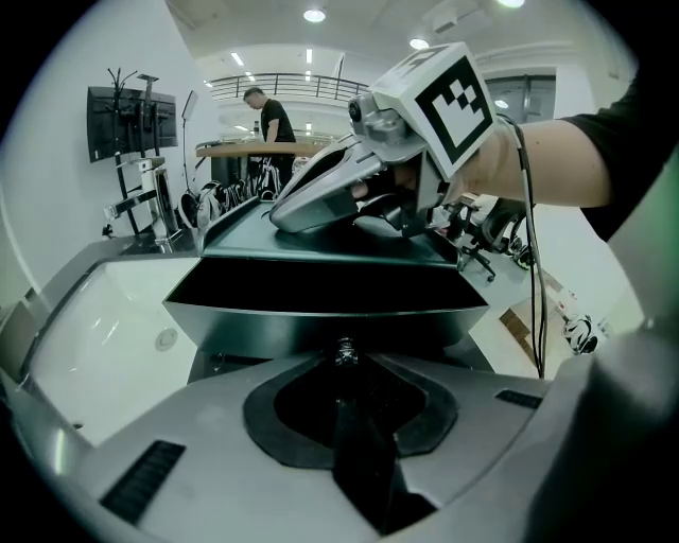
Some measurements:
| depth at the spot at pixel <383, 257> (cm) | 13 |
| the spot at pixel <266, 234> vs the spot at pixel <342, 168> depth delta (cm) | 3 |
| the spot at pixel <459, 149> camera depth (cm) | 7 |
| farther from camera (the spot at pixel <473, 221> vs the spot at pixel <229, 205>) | spot at pixel <229, 205> |
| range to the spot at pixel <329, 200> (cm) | 11 |
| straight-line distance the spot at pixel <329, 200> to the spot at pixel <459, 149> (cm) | 10 |
